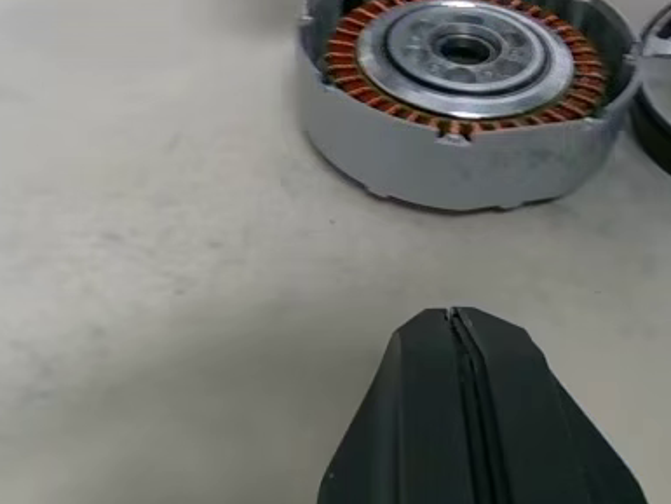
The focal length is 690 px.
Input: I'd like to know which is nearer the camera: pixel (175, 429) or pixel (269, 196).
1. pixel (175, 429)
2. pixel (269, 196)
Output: 1.
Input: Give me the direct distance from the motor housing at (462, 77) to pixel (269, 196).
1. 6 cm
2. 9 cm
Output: 1.
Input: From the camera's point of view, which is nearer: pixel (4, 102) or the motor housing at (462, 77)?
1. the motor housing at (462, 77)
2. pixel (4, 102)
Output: 1.
